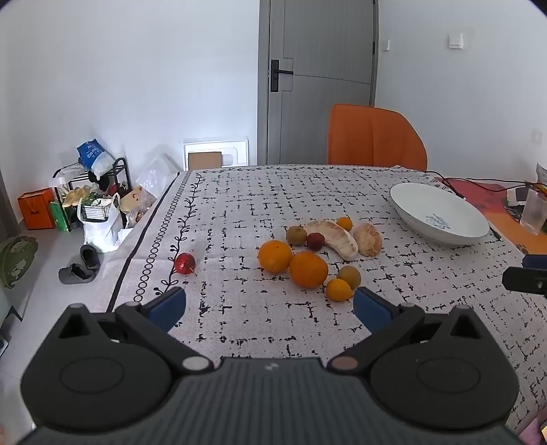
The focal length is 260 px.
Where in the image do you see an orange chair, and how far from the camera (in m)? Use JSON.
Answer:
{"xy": [376, 137], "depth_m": 0.912}

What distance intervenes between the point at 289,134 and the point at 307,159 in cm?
23.6

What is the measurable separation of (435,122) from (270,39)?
118.2 centimetres

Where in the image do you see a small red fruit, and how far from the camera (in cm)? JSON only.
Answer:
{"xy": [315, 241], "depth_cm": 32.8}

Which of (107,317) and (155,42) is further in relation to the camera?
(155,42)

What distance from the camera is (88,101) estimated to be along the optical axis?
4.520 feet

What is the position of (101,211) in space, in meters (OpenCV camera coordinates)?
(-1.112, -0.110, 1.392)

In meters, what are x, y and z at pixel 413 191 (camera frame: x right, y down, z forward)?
(0.287, -0.075, 0.456)

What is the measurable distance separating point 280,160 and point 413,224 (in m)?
1.597

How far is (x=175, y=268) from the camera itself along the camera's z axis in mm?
282

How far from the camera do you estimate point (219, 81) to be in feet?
4.972

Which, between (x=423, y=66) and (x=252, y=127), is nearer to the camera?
(x=423, y=66)

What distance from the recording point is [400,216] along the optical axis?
0.421 m

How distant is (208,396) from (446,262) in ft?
1.247

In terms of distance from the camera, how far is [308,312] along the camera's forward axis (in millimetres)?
247

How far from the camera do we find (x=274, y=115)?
168.3 centimetres

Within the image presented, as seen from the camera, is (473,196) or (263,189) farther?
(473,196)

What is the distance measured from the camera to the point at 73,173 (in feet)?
4.870

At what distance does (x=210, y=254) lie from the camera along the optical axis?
0.321m
